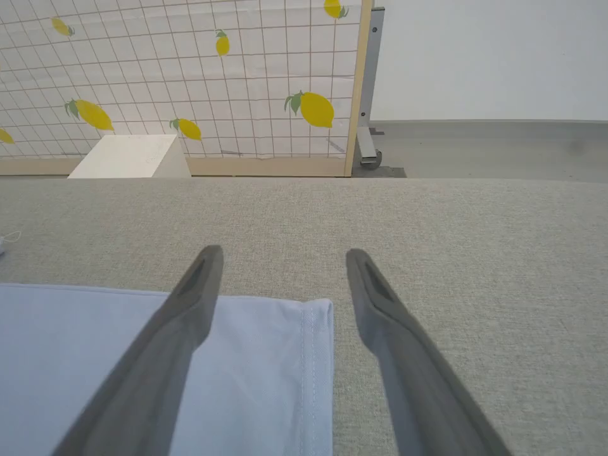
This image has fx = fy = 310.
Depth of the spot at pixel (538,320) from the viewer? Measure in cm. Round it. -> About 21 cm.
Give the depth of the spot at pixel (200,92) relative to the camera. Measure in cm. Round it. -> Estimated at 67 cm.
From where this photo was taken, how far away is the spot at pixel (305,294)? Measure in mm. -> Close to 217 mm.
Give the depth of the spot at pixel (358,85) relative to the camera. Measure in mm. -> It's roughly 654 mm from the lens.
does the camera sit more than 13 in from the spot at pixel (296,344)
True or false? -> False
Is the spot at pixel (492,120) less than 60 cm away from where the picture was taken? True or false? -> False
